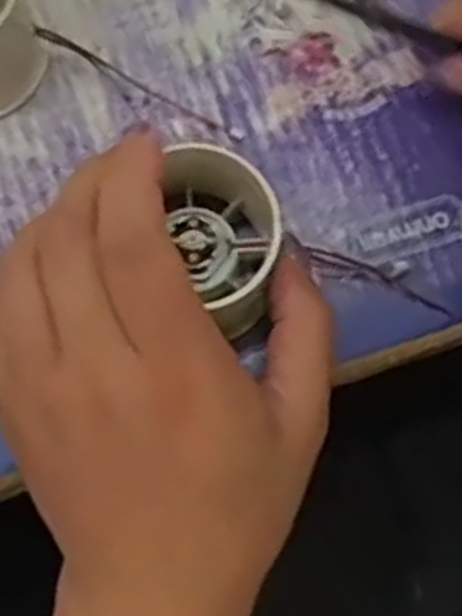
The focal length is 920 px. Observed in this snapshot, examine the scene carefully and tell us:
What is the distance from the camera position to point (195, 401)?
0.251 m

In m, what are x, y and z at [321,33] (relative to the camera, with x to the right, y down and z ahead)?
(0.034, -0.102, 0.333)

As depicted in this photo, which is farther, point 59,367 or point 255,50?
point 255,50

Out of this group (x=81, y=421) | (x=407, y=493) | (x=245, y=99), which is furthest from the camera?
(x=407, y=493)

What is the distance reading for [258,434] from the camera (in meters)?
0.268

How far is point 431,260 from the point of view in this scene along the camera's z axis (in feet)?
1.054

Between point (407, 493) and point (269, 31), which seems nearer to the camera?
point (269, 31)

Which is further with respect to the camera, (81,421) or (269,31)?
(269,31)

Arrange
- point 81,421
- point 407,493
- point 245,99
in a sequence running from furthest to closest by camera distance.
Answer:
point 407,493, point 245,99, point 81,421

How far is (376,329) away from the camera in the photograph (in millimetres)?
316

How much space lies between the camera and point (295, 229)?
1.052 ft

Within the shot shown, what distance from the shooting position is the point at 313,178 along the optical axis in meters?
0.324

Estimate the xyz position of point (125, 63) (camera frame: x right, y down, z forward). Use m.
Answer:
(-0.039, -0.090, 0.329)

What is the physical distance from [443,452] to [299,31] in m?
0.176

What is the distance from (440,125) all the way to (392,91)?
2.1 cm

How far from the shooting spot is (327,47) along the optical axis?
1.089ft

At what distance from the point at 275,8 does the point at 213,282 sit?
11.2 cm

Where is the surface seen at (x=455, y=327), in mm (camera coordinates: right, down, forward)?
(75, 6, 317)

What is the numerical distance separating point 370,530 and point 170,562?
116mm

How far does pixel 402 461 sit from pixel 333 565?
0.176 ft

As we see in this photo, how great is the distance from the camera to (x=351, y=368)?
0.314 m

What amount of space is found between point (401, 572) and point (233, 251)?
0.136 metres

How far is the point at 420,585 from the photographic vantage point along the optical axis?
348 mm
